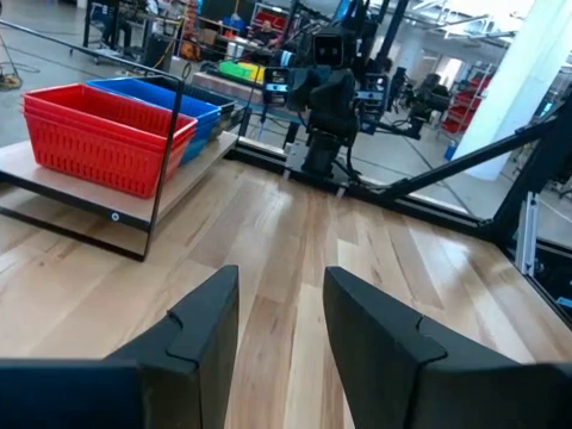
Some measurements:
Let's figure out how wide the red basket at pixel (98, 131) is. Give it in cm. 14.6 cm
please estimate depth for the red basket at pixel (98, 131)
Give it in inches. 14.7 in
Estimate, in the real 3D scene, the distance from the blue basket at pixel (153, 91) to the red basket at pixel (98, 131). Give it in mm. 227 mm
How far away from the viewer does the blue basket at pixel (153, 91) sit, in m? 0.574 m
